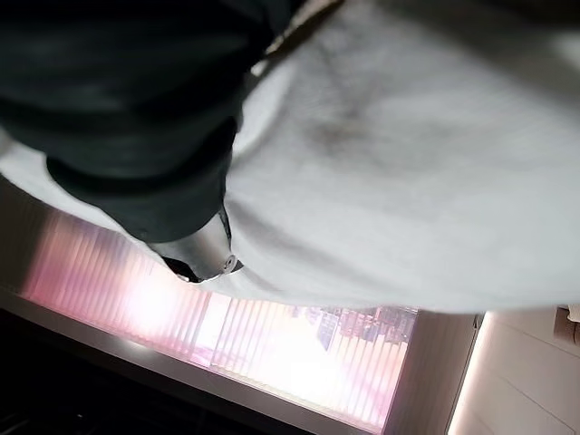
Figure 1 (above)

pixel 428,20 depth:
6.2 centimetres.
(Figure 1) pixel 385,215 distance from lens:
8.4 centimetres.
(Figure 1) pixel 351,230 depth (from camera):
9.0 centimetres.
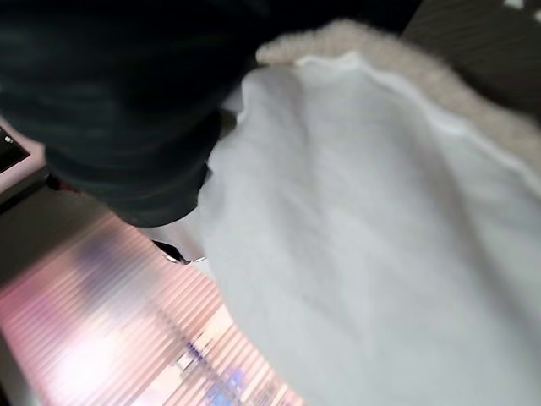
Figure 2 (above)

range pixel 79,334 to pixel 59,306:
14.3 centimetres.
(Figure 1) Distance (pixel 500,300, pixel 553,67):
7.3 centimetres.
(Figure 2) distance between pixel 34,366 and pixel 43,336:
10.9 centimetres.
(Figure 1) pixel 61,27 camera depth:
4.4 centimetres.
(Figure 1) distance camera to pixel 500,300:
10.0 centimetres.
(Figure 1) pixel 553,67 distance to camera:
6.7 centimetres.
